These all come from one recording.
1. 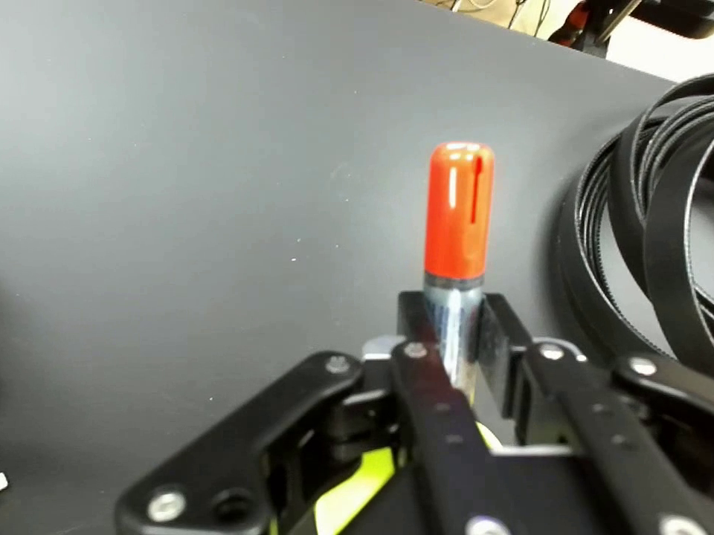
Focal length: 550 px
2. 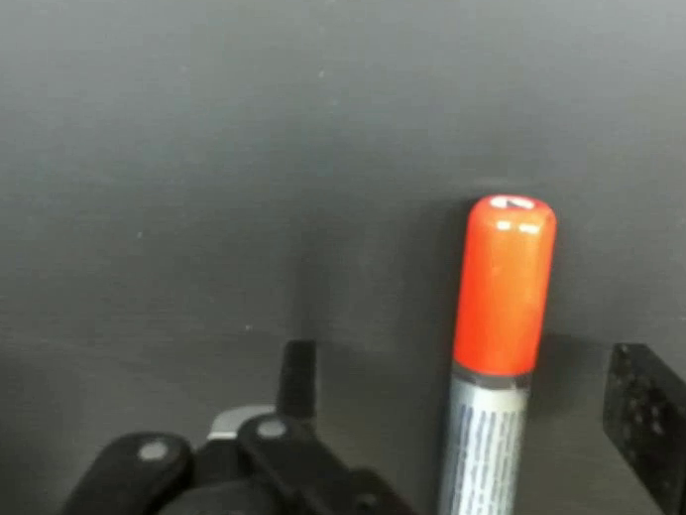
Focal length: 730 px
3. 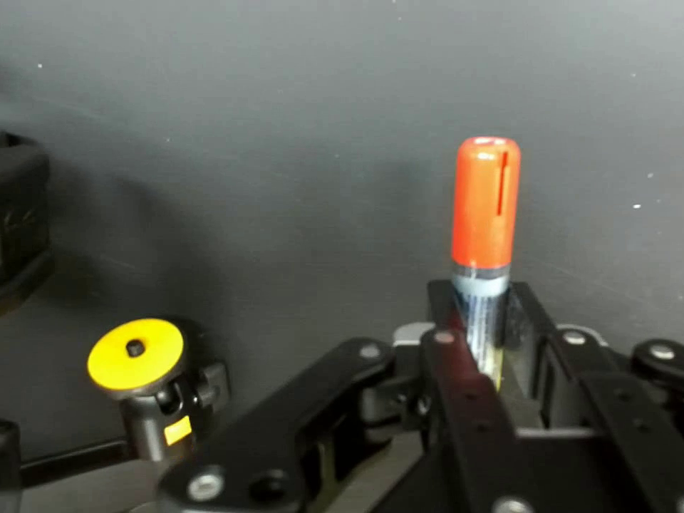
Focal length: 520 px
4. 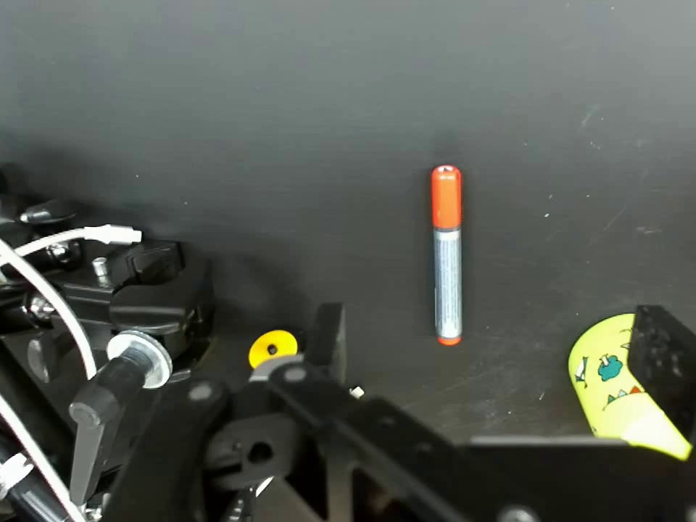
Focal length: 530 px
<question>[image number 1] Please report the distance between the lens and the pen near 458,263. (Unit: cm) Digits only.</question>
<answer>15.5</answer>
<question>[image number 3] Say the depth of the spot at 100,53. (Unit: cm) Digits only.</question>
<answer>20.5</answer>
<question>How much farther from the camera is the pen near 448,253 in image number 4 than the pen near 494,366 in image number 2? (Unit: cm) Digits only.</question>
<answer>18.9</answer>
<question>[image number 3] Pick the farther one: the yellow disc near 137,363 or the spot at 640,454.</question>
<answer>yellow disc near 137,363</answer>
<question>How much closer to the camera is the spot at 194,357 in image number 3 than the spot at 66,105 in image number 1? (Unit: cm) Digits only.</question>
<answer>10.0</answer>
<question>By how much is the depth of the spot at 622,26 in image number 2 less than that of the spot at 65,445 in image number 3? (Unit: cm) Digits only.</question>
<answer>12.2</answer>
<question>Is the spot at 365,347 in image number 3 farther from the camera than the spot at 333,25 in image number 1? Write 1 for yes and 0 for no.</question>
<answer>0</answer>
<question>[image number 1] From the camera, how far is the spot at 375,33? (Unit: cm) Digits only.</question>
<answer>38.8</answer>
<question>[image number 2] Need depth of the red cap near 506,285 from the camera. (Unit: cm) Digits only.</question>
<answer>15.3</answer>
